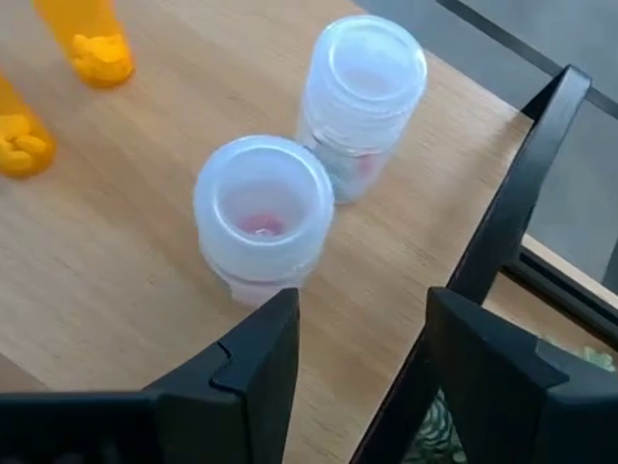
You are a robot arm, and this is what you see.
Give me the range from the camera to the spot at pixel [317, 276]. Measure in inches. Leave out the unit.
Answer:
6
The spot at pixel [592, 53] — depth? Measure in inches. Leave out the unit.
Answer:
58
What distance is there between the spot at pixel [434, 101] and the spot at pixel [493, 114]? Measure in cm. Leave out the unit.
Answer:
3
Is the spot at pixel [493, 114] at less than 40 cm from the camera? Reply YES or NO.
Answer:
YES
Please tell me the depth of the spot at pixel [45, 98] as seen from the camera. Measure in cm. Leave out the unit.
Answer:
16
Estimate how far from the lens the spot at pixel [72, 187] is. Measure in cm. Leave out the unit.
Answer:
15
